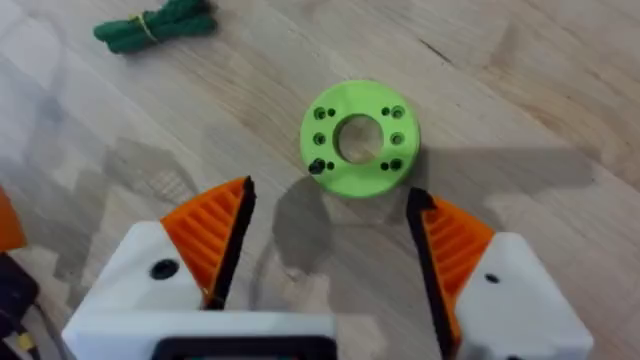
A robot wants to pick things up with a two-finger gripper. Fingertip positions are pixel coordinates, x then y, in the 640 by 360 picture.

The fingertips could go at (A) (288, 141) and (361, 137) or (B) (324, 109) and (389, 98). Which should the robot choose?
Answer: A

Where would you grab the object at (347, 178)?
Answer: [[292, 138], [387, 76]]

